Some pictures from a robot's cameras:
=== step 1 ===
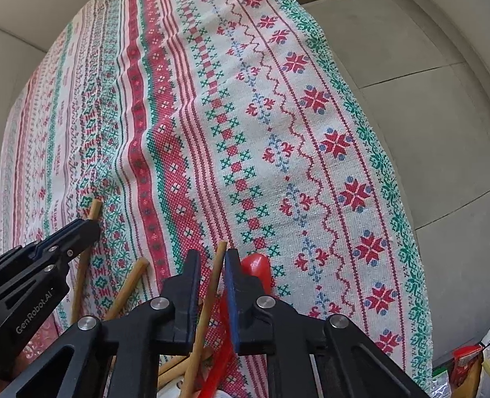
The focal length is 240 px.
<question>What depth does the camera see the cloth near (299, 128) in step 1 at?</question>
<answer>0.127 m.</answer>
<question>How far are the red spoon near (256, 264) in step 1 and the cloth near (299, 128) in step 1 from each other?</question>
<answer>0.077 m.</answer>
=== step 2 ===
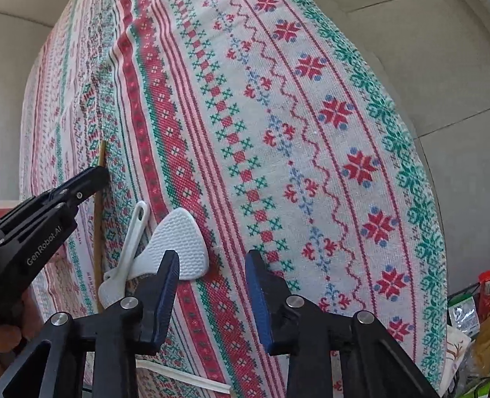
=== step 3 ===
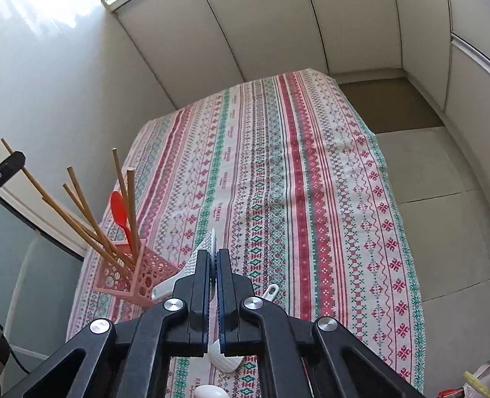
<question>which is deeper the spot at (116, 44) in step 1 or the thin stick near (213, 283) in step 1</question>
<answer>The spot at (116, 44) in step 1.</answer>
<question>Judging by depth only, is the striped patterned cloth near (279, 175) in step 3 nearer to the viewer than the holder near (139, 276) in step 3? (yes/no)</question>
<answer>No.</answer>
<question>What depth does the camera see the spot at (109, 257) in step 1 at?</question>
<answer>0.162 m.</answer>
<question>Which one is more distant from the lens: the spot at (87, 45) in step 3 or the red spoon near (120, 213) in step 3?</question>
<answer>The spot at (87, 45) in step 3.</answer>
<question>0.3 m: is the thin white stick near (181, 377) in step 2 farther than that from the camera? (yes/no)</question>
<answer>No.</answer>
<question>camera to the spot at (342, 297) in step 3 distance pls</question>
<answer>0.261 m.</answer>
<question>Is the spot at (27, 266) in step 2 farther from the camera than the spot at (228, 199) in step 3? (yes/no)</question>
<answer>No.</answer>
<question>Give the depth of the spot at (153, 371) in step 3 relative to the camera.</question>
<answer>0.047 m.</answer>
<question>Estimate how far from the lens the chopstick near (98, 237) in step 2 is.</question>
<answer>0.189 m.</answer>
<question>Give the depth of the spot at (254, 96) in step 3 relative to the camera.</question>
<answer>0.578 m.</answer>
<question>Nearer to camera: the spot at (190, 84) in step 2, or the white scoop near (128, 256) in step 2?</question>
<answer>The spot at (190, 84) in step 2.</answer>
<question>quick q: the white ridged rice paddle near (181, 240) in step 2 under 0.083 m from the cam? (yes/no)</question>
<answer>No.</answer>
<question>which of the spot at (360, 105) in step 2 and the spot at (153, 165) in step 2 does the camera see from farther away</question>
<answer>The spot at (153, 165) in step 2.</answer>
